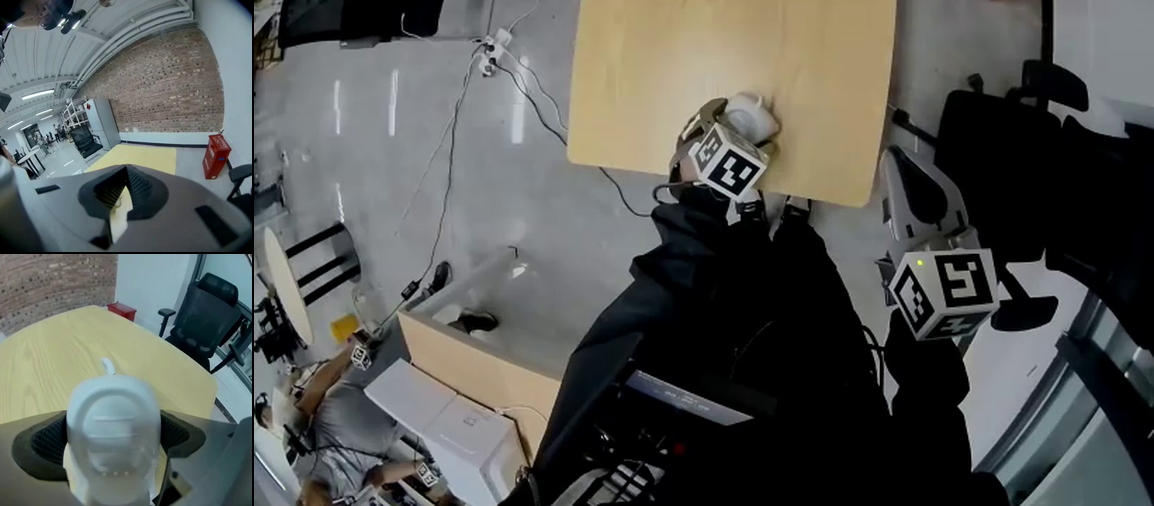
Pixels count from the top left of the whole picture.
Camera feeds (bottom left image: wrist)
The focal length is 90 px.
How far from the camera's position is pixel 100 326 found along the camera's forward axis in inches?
10.13

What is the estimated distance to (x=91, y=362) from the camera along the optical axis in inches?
7.26

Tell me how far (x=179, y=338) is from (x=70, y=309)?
1.498m

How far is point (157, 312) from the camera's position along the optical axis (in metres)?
1.033

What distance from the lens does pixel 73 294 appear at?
852 mm

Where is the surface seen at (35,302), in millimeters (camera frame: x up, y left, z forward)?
(929, 1098, 595)

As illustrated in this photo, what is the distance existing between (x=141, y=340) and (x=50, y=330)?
29.6 cm

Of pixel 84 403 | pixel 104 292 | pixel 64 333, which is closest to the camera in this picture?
pixel 84 403

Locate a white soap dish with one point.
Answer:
(113, 425)

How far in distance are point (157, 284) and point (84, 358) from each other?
52.05 inches

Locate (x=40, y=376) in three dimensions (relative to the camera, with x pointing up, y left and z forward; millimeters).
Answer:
(2, 171, 145)

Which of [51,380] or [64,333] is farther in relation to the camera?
[64,333]

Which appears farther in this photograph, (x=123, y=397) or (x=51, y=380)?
(x=51, y=380)

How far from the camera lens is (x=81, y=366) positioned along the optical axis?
0.175m

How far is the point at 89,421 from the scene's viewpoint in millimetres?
82

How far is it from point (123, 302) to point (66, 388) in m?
1.734

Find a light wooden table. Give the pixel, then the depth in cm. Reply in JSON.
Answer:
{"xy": [36, 363], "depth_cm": 15.7}

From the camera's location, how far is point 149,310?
109.0cm

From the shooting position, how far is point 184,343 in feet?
2.480
